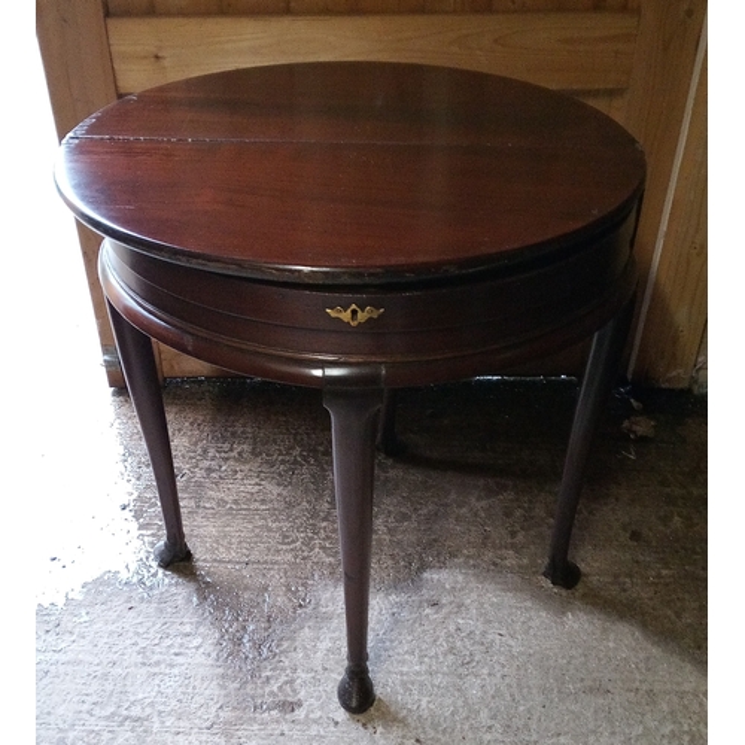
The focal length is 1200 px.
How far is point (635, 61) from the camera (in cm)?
213.9
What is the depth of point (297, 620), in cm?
200.5
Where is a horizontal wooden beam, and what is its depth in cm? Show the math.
Position in the image: (380, 39)
Opposite edges: (112, 43), (635, 43)
Size in pixels = 635 - 112 = 523 px
Real size: about 92.7 cm
Depth = focal length * real size / size in pixels = 1200 * 92.7 / 523 = 212.7 cm
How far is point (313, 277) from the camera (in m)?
1.423
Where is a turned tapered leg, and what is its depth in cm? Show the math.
Position in the image: (353, 526)
Opposite edges: (353, 389), (356, 711)
Size in pixels = sqrt((356 - 353)^2 + (711 - 389)^2) = 322 px
Real size: about 43.7 cm
Depth = focal length * real size / size in pixels = 1200 * 43.7 / 322 = 162.9 cm
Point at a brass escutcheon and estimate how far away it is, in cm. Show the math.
Position in the image: (355, 313)
Opposite edges: (328, 313), (385, 310)
Size in pixels = sqrt((385 - 328)^2 + (313 - 310)^2) = 57 px
Real size: about 6.9 cm
Depth = focal length * real size / size in pixels = 1200 * 6.9 / 57 = 145.3 cm
